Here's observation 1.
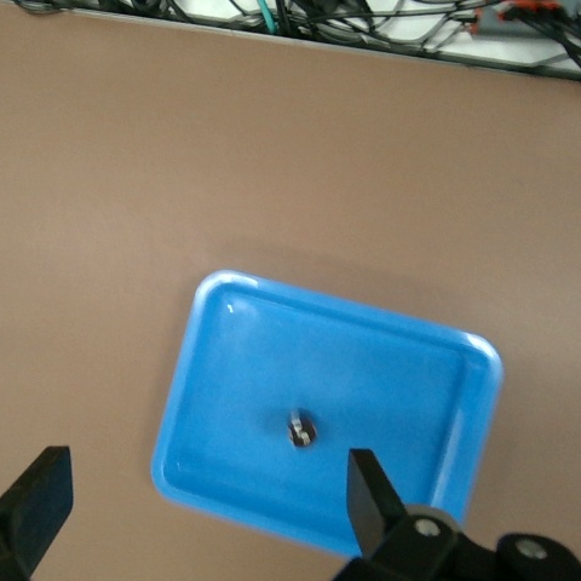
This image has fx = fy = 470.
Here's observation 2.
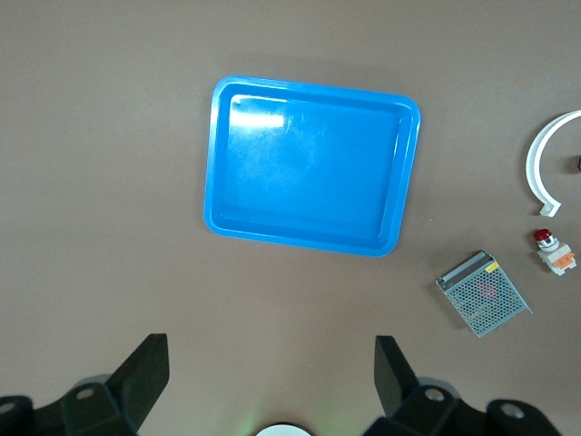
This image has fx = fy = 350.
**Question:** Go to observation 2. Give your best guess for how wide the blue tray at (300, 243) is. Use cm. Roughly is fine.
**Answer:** 33 centimeters

